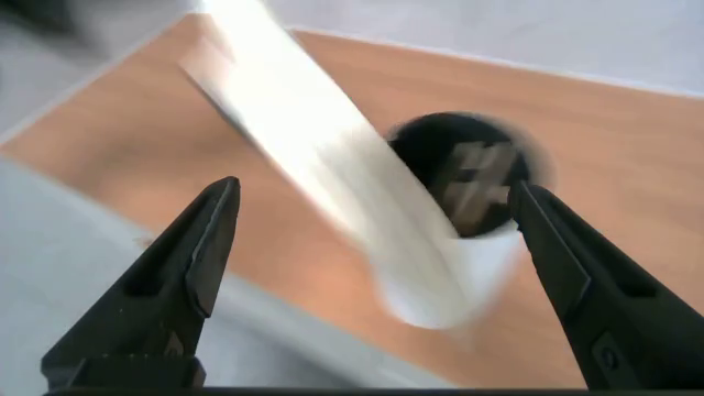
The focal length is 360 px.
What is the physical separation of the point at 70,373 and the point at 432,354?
40.5 centimetres

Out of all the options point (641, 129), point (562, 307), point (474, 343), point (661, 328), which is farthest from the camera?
point (641, 129)

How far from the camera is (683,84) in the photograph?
0.60 metres

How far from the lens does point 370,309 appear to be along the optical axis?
1.469ft

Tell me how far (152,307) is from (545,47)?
773mm

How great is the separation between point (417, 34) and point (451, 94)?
0.553 ft

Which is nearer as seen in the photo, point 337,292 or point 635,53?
point 337,292

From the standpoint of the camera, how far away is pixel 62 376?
6.0 centimetres

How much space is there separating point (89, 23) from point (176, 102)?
0.30 meters

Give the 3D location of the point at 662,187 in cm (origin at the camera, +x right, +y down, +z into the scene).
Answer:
(45.2, -1.3, 51.4)

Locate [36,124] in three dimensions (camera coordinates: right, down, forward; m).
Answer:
(-0.698, -0.160, 0.796)

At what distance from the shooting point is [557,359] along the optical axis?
0.39 meters

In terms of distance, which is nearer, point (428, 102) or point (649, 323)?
point (649, 323)

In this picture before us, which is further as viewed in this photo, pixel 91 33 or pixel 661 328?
pixel 91 33

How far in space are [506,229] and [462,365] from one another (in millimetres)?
199

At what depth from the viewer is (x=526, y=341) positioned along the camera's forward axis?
0.41m

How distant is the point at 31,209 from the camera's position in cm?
83.4

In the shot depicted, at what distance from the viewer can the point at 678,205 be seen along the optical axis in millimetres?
494

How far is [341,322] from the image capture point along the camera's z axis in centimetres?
44.3

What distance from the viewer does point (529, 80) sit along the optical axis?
0.69 m

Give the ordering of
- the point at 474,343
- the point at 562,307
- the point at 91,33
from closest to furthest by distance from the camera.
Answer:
the point at 562,307
the point at 474,343
the point at 91,33

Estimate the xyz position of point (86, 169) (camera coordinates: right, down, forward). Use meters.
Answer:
(-0.502, -0.050, 0.681)

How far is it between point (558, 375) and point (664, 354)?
0.40 m
